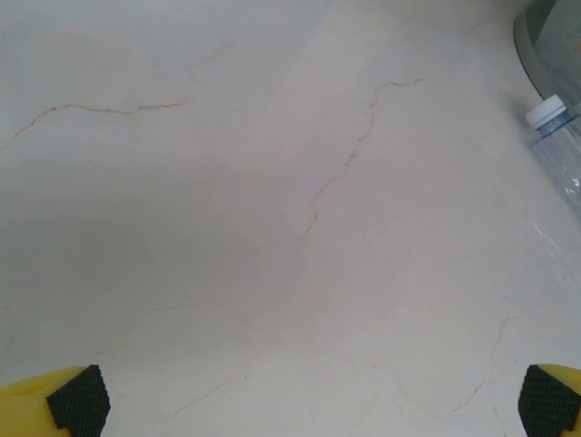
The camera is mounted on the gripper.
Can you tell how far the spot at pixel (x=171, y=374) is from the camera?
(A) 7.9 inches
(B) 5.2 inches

(A) 7.9 inches

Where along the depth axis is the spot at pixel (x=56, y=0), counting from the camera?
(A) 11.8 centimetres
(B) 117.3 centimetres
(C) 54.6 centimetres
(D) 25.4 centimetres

(D) 25.4 centimetres

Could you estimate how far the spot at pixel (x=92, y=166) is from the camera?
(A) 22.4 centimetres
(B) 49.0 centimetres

(A) 22.4 centimetres

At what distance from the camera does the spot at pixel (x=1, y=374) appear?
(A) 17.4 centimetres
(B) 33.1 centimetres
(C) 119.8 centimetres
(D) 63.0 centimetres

(A) 17.4 centimetres

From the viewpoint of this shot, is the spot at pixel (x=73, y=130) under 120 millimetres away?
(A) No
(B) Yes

(A) No

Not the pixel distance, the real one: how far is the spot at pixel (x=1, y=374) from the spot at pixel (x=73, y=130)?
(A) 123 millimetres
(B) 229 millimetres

(A) 123 millimetres

